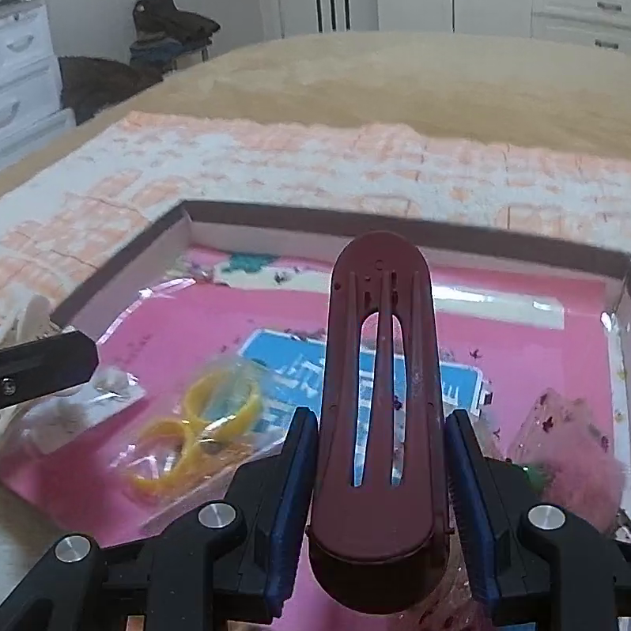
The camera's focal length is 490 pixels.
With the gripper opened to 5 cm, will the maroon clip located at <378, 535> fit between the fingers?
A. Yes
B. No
A. Yes
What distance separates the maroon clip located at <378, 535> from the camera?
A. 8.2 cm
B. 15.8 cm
A. 8.2 cm
